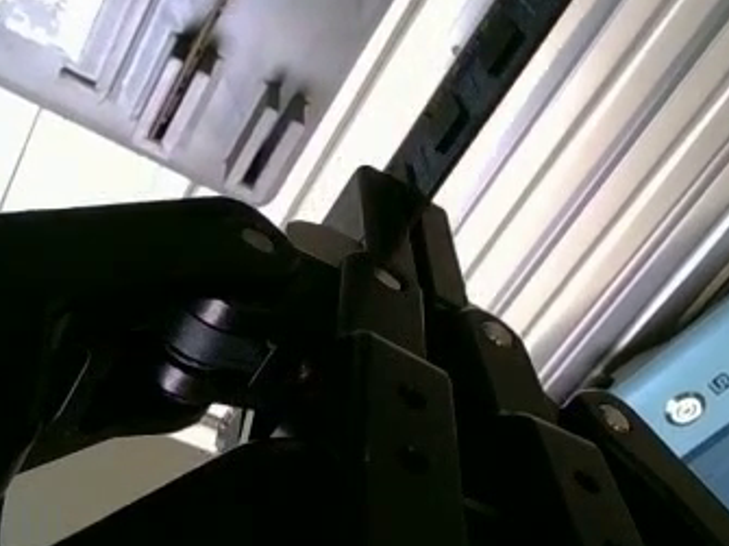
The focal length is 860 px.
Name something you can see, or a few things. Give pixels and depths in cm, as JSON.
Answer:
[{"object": "ram", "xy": [529, 20], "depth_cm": 14.1}]

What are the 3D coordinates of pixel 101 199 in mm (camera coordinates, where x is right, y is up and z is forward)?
(-103, 29, 337)

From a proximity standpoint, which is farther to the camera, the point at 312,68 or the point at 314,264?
the point at 312,68

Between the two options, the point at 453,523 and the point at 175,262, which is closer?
the point at 453,523

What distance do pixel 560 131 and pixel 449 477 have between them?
0.271 meters

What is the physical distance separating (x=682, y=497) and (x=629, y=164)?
25.6cm

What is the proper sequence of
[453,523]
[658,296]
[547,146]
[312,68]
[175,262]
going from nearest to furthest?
[453,523] < [175,262] < [312,68] < [547,146] < [658,296]

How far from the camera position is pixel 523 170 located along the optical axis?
1.114ft

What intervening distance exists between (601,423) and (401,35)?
0.224 m

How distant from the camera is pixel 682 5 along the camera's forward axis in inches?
12.19

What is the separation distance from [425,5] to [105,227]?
23.3 centimetres

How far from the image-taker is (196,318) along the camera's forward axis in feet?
0.326

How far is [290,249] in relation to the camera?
0.364 ft

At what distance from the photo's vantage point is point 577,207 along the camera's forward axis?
13.77 inches

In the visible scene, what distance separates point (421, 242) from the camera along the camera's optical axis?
0.457 feet

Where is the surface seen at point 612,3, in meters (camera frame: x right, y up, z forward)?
(0.089, 0.097, 0.308)

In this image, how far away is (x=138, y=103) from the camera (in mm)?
307

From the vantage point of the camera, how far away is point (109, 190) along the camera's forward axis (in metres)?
0.334
